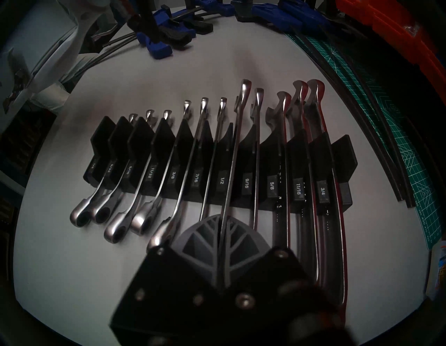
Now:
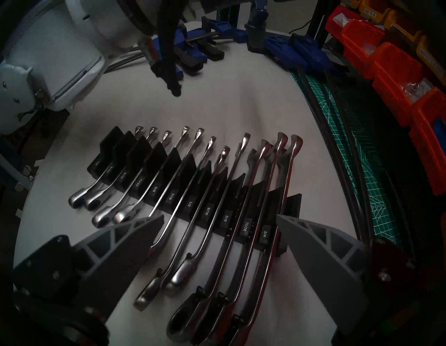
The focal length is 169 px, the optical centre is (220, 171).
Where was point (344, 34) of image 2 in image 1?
out of view
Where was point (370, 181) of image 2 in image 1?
[394, 129]
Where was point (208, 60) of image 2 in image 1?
[197, 35]
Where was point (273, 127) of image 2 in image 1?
[279, 85]
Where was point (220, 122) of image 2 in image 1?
[219, 88]
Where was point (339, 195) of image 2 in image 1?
[366, 146]
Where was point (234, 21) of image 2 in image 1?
out of view
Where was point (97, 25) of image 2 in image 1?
out of view
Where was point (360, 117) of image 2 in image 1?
[368, 69]
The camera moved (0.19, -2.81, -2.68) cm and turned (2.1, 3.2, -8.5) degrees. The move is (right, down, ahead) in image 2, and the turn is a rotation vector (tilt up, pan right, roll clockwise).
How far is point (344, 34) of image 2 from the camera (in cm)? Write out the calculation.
In image 1: out of view, so can't triangulate
Depth by eye ~ 22.8 cm
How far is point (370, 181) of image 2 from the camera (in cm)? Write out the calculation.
In image 1: (394, 129)
Lens distortion: too large to triangulate
Depth by eye ~ 21.6 cm
